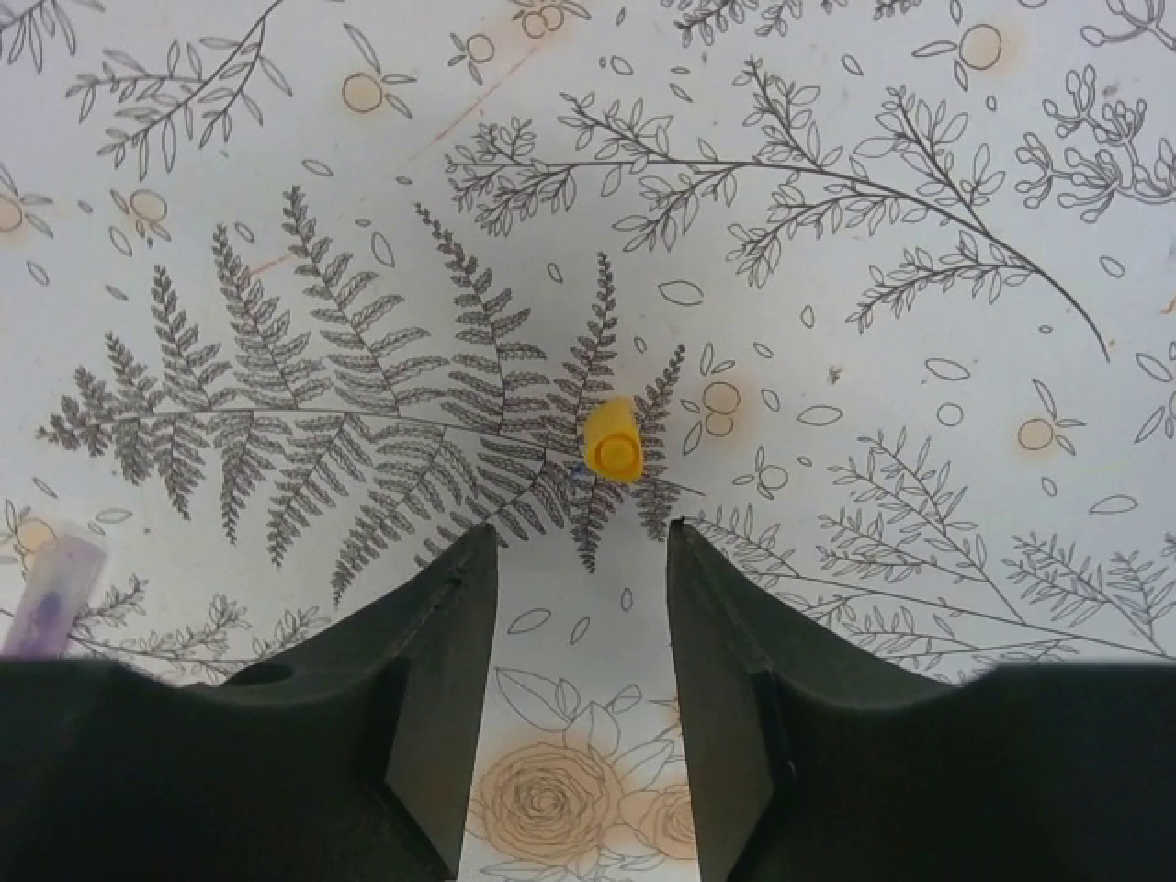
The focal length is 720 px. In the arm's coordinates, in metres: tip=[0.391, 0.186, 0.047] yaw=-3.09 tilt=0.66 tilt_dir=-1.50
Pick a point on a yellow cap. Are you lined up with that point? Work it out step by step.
Yellow cap: pixel (614, 454)
Going straight down, the gripper lands at: (585, 498)
Error right in the picture ≈ 0.006 m
Error up in the picture ≈ 0.019 m
Picture right, in the arm's axes = (cos(yaw), sin(yaw)) = (cos(-3.09), sin(-3.09)) = (-0.999, -0.052)
Picture up, in the arm's axes = (-sin(yaw), cos(yaw)) = (0.052, -0.999)
Move = error right × picture right + error up × picture up = 0.006 × (-0.999, -0.052) + 0.019 × (0.052, -0.999) = (-0.005, -0.019) m
Goal = tip + move = (0.391, 0.186) + (-0.005, -0.019) = (0.386, 0.167) m
Length of the move = √((-0.005)² + (-0.019)²) = 0.01965 m
Lined up (within 0.02 m)? 0.01965 < 0.02, so yes
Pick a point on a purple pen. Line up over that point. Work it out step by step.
Purple pen: pixel (67, 568)
Going straight down, the gripper lands at: (585, 498)
Error right in the picture ≈ -0.135 m
Error up in the picture ≈ -0.019 m
Picture right, in the arm's axes = (cos(yaw), sin(yaw)) = (cos(-3.09), sin(-3.09)) = (-0.999, -0.052)
Picture up, in the arm's axes = (-sin(yaw), cos(yaw)) = (0.052, -0.999)
Move = error right × picture right + error up × picture up = -0.135 × (-0.999, -0.052) + (-0.019) × (0.052, -0.999) = (0.134, 0.026) m
Goal = tip + move = (0.391, 0.186) + (0.134, 0.026) = (0.525, 0.212) m
Length of the move = √(0.134² + 0.026²) = 0.136 m
Lined up already (within 0.02 m)? 0.136 ≥ 0.02, so no
